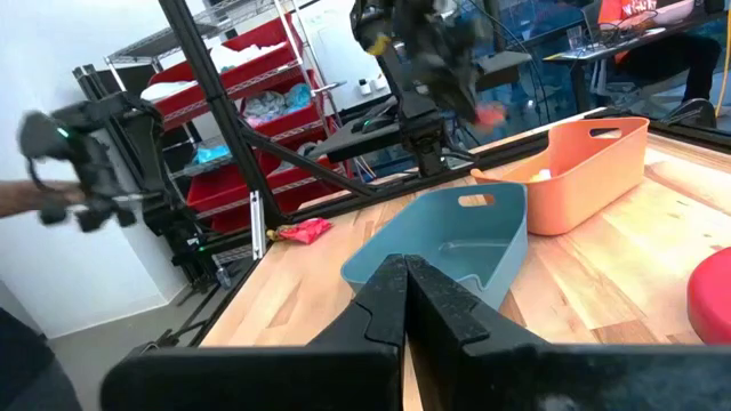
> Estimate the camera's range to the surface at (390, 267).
Roughly 94 mm
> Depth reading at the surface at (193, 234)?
Roughly 862 mm
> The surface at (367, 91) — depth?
Roughly 2511 mm
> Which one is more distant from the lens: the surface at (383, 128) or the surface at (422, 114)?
The surface at (383, 128)
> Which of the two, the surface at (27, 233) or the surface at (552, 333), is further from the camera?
The surface at (27, 233)
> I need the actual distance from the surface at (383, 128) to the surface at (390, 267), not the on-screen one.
Roughly 1164 mm
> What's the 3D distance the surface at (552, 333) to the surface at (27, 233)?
Roughly 3419 mm
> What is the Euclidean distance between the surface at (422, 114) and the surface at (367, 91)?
Roughly 1917 mm
